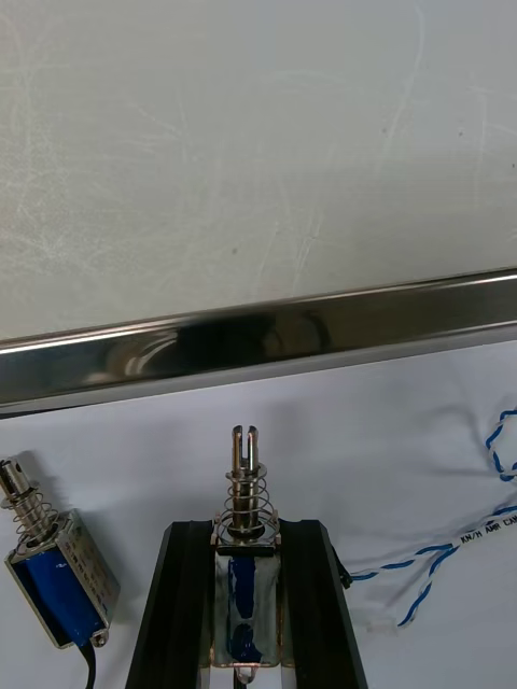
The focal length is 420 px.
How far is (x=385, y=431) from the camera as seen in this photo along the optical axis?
12.1 centimetres

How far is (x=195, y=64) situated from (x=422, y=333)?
82 millimetres

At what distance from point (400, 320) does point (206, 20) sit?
84 millimetres

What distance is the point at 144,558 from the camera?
0.12 meters

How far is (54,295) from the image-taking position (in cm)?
10.8

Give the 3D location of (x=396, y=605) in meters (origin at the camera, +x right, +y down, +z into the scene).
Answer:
(0.047, 0.086, 0.132)

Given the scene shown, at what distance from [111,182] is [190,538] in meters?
0.09

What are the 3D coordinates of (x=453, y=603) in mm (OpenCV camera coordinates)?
(66, 86, 134)

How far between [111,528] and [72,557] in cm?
1.3

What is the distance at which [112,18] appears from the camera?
0.321 ft

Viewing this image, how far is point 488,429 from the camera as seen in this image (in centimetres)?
12.4

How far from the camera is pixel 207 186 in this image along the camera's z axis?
106 millimetres

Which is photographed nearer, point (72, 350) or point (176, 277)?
point (72, 350)

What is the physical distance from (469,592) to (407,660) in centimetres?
3.0

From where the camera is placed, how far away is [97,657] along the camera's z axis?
0.413ft

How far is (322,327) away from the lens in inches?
3.32

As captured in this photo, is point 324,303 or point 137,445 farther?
point 137,445

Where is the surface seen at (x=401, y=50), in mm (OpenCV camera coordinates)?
(39, -72, 105)

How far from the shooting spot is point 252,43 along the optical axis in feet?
0.33

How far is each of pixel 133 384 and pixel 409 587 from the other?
11.2 centimetres
